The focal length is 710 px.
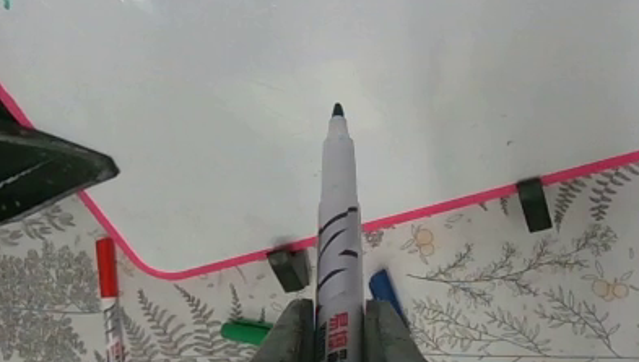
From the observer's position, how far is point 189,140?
1.275 ft

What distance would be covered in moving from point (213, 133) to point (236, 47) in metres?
0.055

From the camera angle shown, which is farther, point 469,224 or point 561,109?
point 469,224

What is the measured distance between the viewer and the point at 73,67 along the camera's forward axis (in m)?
0.366

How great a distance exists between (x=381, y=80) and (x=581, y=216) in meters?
0.144

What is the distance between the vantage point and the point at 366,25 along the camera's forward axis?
335 millimetres

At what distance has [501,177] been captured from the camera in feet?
1.254

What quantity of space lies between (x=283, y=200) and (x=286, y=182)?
0.55 inches

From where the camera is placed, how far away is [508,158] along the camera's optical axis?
373 mm

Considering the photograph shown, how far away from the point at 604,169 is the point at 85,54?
0.273 meters

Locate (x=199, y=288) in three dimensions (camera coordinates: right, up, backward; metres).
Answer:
(-0.081, -0.073, -0.478)

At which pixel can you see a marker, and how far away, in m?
(339, 241), 0.144 m

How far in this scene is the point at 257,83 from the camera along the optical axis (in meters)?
0.361

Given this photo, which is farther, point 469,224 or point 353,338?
point 469,224

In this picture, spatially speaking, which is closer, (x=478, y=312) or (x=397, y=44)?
(x=397, y=44)

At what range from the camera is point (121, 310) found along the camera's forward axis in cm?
49.7

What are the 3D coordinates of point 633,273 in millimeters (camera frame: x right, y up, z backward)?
(174, -51, -381)

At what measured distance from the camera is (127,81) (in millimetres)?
368
